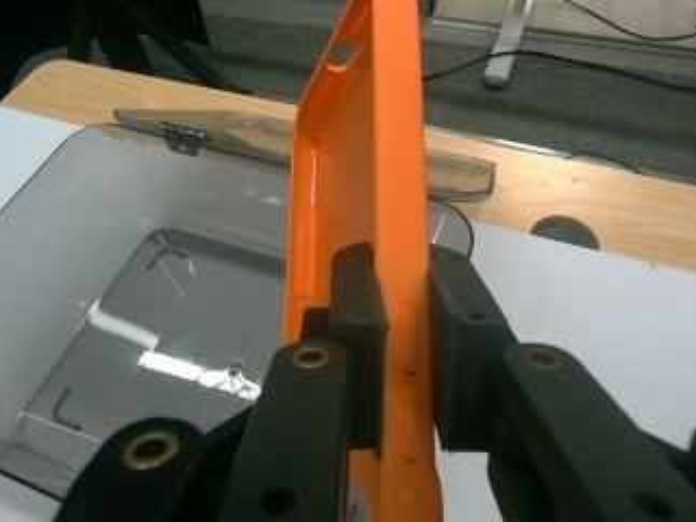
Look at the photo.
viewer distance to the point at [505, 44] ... 1.431 m
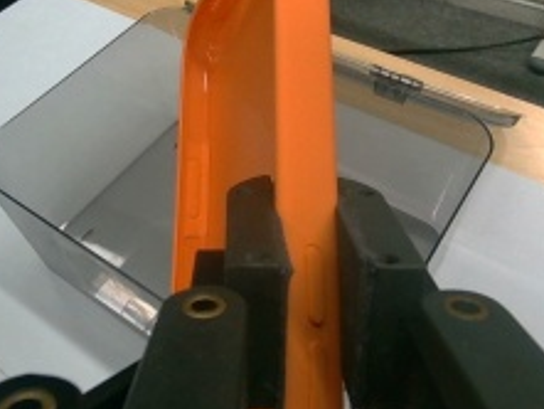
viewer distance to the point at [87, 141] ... 0.355 m
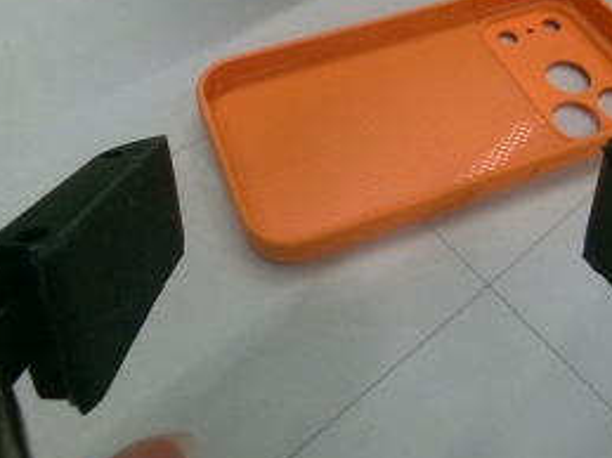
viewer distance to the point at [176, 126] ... 0.169 m
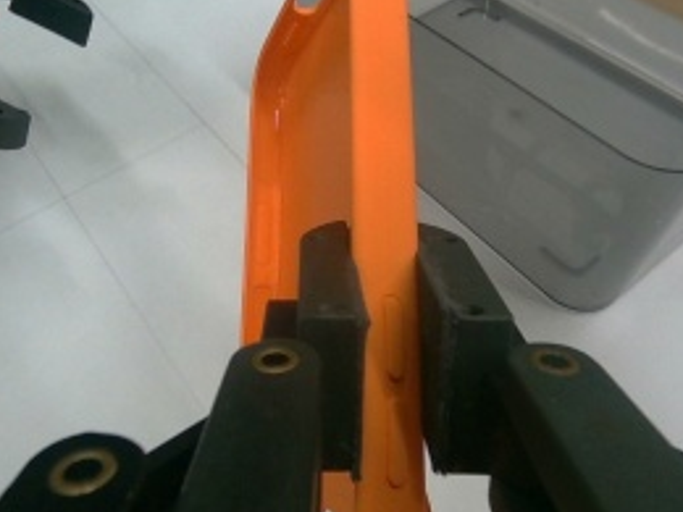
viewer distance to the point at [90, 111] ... 0.355 m
